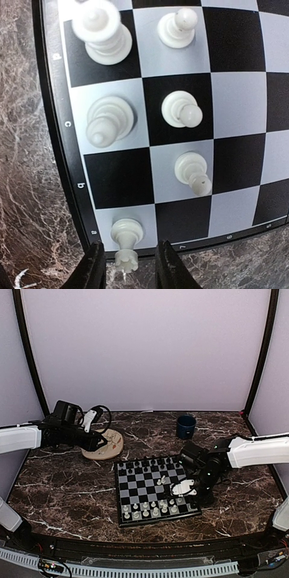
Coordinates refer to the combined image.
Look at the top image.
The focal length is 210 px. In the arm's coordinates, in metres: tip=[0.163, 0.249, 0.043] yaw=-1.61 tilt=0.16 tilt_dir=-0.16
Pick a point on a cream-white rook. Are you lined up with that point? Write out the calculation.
Cream-white rook: at (125, 237)
Spot straight below the gripper: (130, 249)
Offset right in the picture ≈ -0.003 m
Offset up in the picture ≈ 0.004 m
Picture right, in the arm's axes = (cos(yaw), sin(yaw)) = (cos(-1.61), sin(-1.61)) = (-0.039, -0.999)
Picture up, in the arm's axes = (-sin(yaw), cos(yaw)) = (0.999, -0.039)
Move = offset right × picture right + offset up × picture up = -0.003 × (-0.039, -0.999) + 0.004 × (0.999, -0.039) = (0.004, 0.003) m
New position = tip + move = (0.163, 0.249) + (0.004, 0.003) = (0.167, 0.252) m
Length of the move = √(0.004² + 0.003²) = 0.005 m
Lined up (within 0.02 m)? 0.005 < 0.02, so yes
